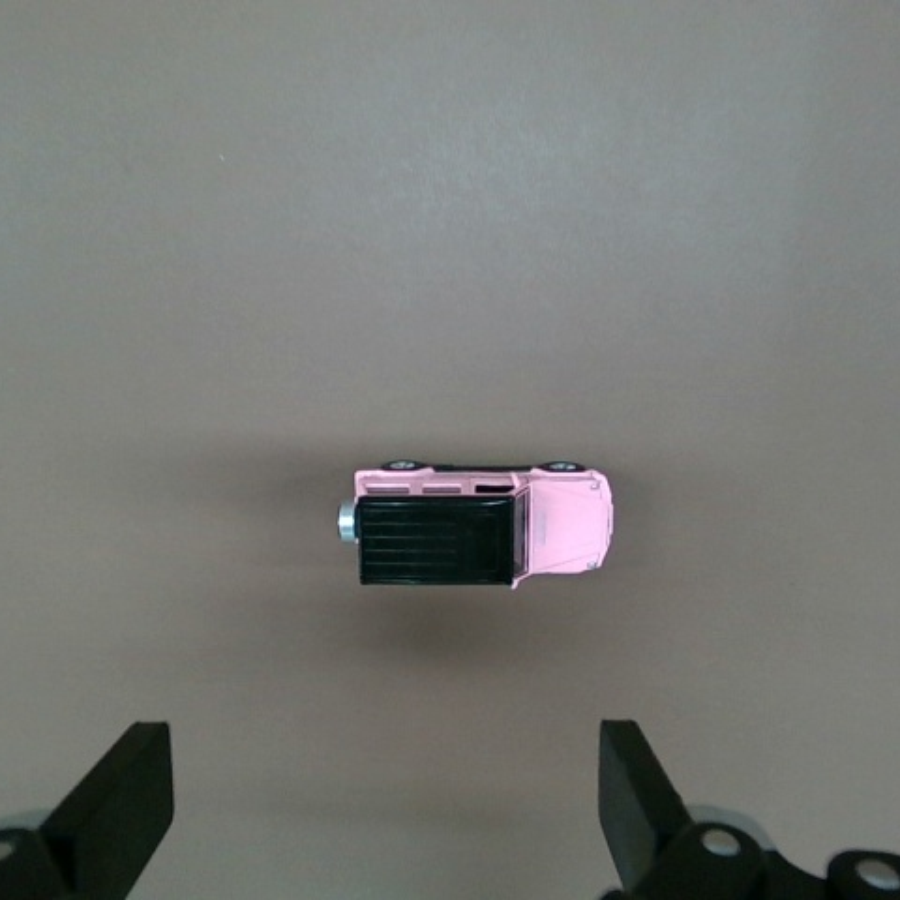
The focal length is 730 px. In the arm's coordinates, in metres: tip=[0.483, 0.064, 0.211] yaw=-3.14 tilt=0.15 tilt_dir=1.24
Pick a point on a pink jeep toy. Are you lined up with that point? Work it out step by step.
Pink jeep toy: at (479, 524)
Where the gripper would land: (428, 509)
Error right in the picture ~ 0.023 m
Error up in the picture ~ -0.007 m
Picture right, in the arm's axes = (cos(yaw), sin(yaw)) = (cos(-3.14), sin(-3.14)) = (-1.000, -0.002)
Picture up, in the arm's axes = (-sin(yaw), cos(yaw)) = (0.002, -1.000)
Move = error right * picture right + error up * picture up = 0.023 * (-1.000, -0.002) + (-0.007) * (0.002, -1.000) = (-0.023, 0.007) m
Target = tip + move = (0.483, 0.064) + (-0.023, 0.007) = (0.460, 0.071) m
Distance to move = sqrt((-0.023)**2 + 0.007**2) = 0.024 m
Lined up (within 0.02 m)? 0.024 >= 0.02, so no
